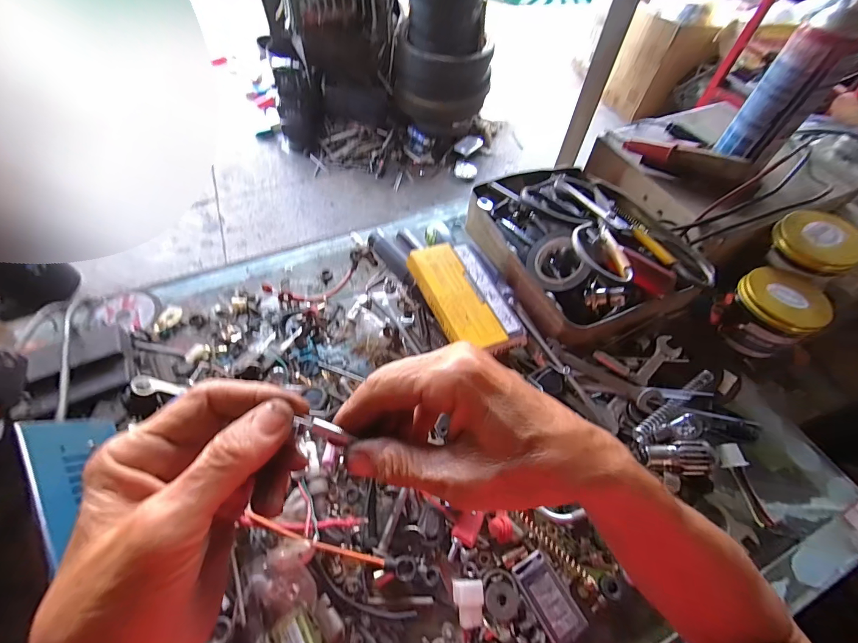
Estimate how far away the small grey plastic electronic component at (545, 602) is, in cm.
27.6
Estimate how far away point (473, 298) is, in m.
0.36
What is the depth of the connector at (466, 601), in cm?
27.4
